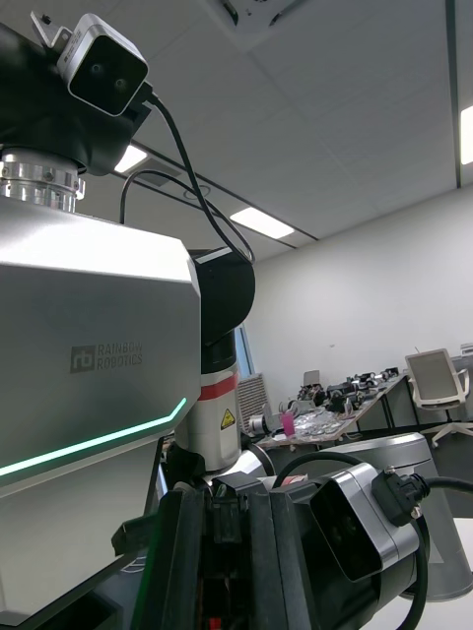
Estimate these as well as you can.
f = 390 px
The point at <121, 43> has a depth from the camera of 23.2 cm.
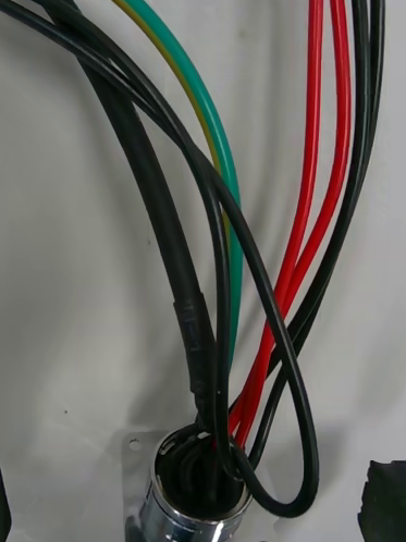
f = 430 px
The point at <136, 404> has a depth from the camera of 10.3 cm.
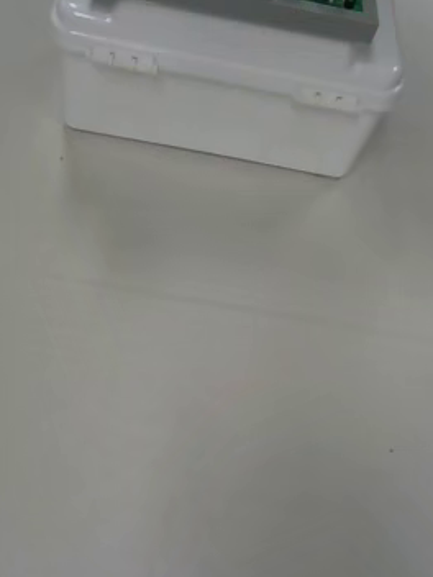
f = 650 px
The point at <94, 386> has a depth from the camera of 40.8 cm.
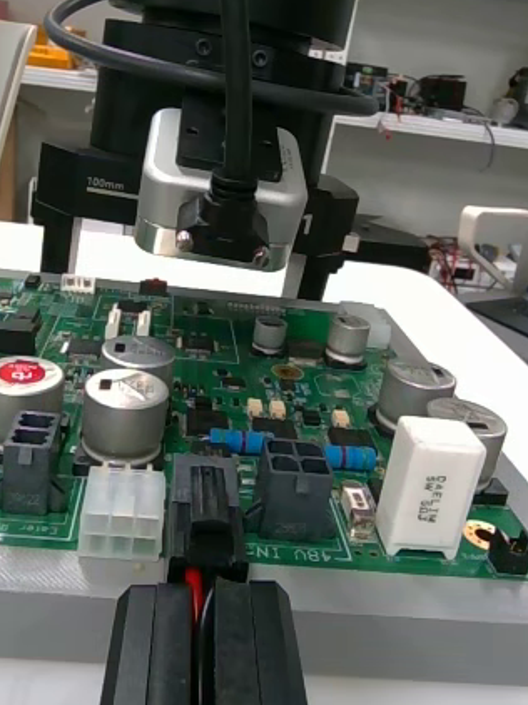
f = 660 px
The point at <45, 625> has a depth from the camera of 11.0 cm.
